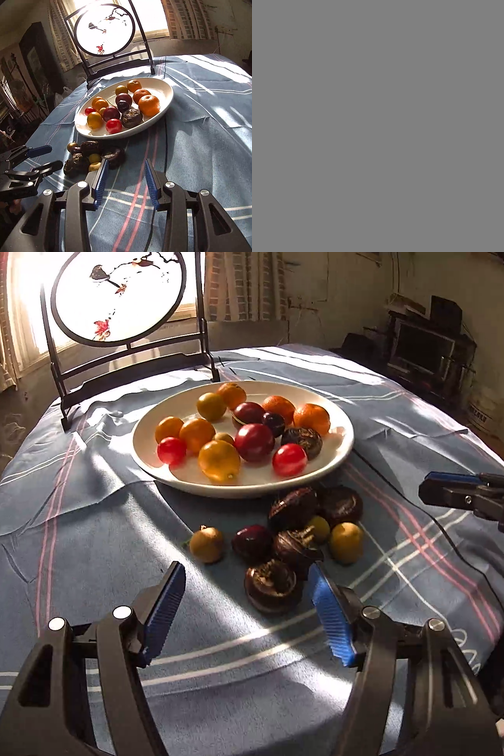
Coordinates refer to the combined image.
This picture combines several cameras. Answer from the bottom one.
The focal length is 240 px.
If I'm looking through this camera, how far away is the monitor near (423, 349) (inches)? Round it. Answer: About 39 in
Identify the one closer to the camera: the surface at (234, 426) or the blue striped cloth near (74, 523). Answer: The blue striped cloth near (74, 523)
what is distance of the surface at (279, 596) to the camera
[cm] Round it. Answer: About 13 cm
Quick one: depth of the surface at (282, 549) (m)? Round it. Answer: About 0.15 m
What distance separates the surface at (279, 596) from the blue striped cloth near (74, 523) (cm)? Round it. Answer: About 21 cm
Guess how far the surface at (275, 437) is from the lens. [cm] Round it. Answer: About 25 cm
